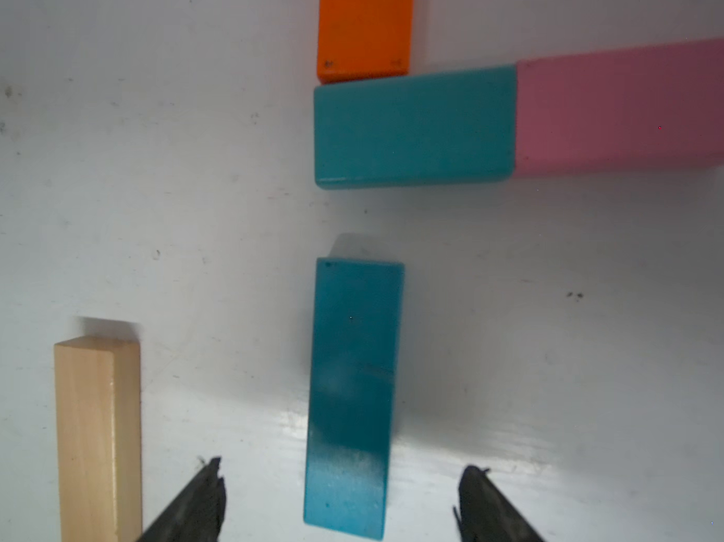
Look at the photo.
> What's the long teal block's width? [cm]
2.8 cm
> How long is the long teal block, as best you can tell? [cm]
8.9 cm
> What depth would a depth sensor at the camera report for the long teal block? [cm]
11.8 cm
